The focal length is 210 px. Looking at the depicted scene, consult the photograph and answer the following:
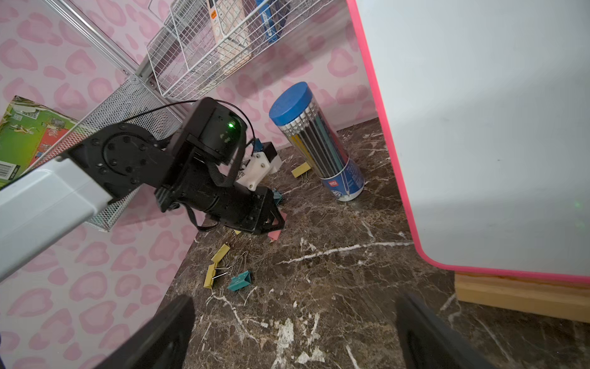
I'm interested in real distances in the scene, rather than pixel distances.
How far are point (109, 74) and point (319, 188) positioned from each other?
68.3cm

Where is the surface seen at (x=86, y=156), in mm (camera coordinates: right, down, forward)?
(-190, -24, 188)

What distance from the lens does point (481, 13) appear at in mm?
124

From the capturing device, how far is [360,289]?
0.989 feet

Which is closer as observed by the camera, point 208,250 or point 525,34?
point 525,34

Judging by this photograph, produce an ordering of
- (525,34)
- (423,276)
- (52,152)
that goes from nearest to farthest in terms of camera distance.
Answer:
(525,34) → (423,276) → (52,152)

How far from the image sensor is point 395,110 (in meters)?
0.168

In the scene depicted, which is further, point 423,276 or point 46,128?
point 46,128

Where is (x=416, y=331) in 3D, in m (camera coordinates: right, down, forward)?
(0.046, 0.051, 0.079)

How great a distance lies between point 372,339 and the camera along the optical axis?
10.24 inches

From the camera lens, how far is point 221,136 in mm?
258

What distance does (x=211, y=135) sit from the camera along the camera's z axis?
0.252 metres

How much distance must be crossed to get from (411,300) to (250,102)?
0.627 meters

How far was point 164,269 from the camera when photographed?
0.662 m

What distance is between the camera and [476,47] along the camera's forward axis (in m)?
0.131

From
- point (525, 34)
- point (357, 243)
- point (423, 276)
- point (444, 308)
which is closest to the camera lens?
point (525, 34)

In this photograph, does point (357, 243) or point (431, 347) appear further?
point (357, 243)

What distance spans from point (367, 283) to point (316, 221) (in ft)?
0.488

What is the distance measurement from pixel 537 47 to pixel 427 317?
15.1 cm

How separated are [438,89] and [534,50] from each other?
4.5 cm

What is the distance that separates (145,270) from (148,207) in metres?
0.177

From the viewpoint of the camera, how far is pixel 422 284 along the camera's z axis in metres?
0.261

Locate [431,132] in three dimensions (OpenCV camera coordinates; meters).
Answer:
(0.104, -0.037, 0.164)
